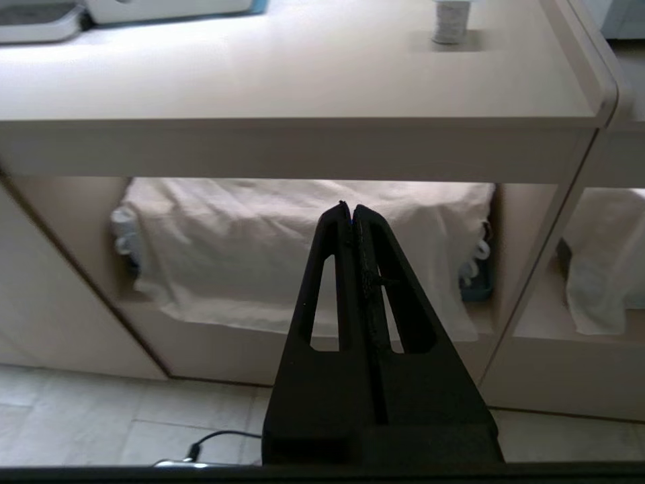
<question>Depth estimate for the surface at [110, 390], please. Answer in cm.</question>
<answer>126.1</answer>
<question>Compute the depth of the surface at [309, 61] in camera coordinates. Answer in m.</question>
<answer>0.590</answer>
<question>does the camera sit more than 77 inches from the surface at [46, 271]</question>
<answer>no</answer>
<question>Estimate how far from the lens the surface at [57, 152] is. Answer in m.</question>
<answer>0.595</answer>
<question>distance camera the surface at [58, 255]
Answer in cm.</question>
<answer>78.7</answer>
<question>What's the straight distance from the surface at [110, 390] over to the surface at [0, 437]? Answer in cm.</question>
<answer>32.3</answer>
